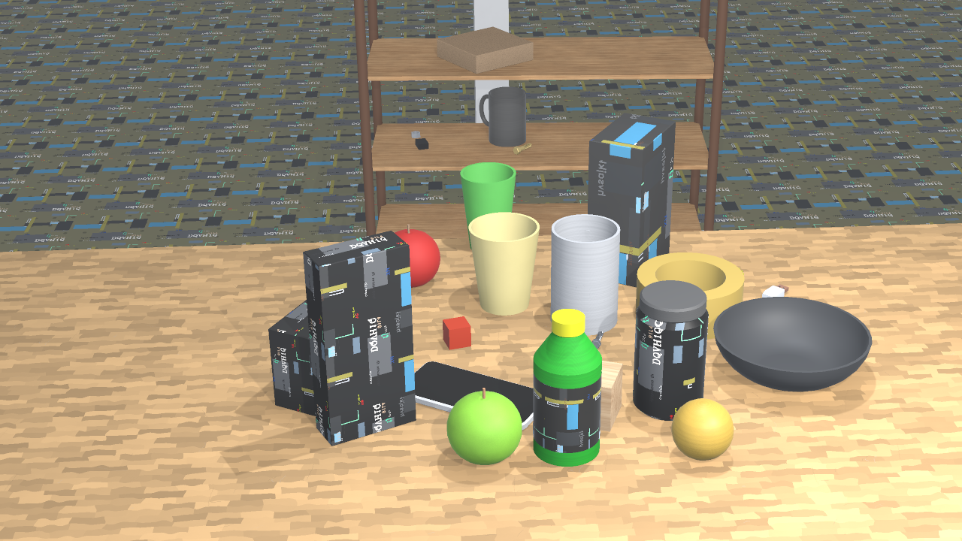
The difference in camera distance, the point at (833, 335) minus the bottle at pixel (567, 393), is 0.20 m.
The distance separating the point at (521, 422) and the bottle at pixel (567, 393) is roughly 0.06 m.
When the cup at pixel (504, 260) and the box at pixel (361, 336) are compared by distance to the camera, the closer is the box.
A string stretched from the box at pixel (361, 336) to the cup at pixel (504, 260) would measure 0.27 m.
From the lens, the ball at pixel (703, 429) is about 1.29 m away.
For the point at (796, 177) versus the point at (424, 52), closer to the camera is the point at (424, 52).
